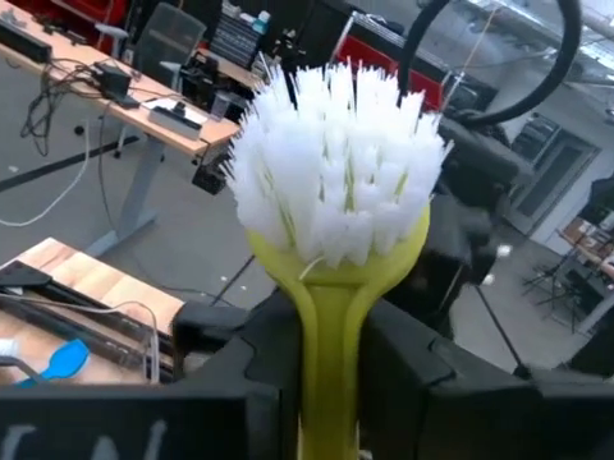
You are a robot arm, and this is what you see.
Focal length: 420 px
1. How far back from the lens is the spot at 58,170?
The spot at 58,170 sits about 2.51 metres away.
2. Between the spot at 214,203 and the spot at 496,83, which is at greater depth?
It would be the spot at 496,83.
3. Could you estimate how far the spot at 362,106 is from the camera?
The camera is 0.09 metres from the spot at 362,106.
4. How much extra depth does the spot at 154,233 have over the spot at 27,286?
Depth difference is 1.90 metres.
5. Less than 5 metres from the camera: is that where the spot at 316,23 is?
Yes
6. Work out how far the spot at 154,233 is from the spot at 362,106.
Around 2.56 metres.
